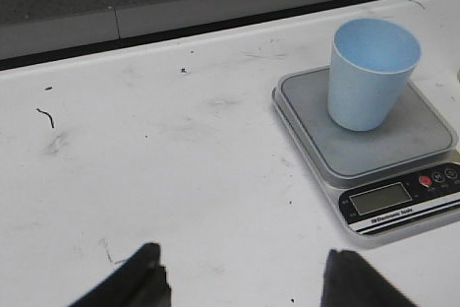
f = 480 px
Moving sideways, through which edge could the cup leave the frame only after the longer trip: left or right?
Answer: left
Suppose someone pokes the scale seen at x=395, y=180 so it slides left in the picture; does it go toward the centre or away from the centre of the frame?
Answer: toward the centre
